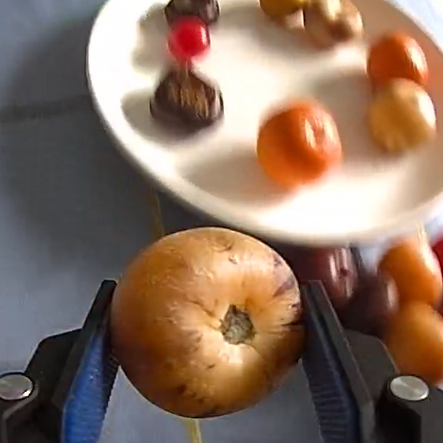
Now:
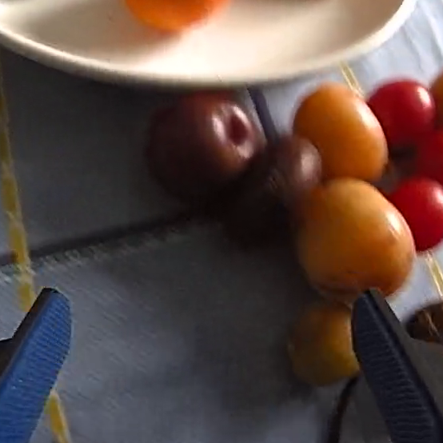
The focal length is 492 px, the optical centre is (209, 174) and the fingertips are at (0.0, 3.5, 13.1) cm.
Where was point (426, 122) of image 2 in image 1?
out of view
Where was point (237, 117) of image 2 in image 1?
[342, 258]
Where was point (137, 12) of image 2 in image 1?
[270, 173]
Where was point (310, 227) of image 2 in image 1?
[390, 338]
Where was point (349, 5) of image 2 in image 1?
[422, 165]
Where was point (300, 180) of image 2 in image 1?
[386, 308]
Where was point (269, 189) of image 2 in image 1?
[367, 316]
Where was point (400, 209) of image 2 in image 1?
out of view
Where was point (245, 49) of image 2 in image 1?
[345, 204]
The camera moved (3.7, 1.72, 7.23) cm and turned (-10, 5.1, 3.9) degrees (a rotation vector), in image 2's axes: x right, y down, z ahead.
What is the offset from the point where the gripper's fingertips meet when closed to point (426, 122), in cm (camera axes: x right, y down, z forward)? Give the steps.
Match in image 1: out of view, so can't triangulate
Depth by eye ≈ 19.3 cm
Right of the camera ≈ 9.2 cm
Down from the camera ≈ -2.2 cm
Offset = (right, down, depth) - fingertips = (9.2, -2.2, 19.3) - (0.0, 3.5, 13.1) = (9.2, -5.7, 6.2) cm
Between the fingers? no
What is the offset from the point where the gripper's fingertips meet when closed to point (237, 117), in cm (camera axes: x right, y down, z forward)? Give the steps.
Match in image 1: (342, 258)
Lens distortion: too large to triangulate
Depth by eye ≈ 16.6 cm
Right of the camera = (x - centre x) · depth / focal length = (237 - 209) · 16.6 / 492 = 0.9 cm
Down from the camera = (y - centre y) · depth / focal length = (117 - 174) · 16.6 / 492 = -1.9 cm
Offset = (right, down, depth) - fingertips = (0.9, -1.9, 16.6) - (0.0, 3.5, 13.1) = (0.9, -5.4, 3.5) cm
Between the fingers? no
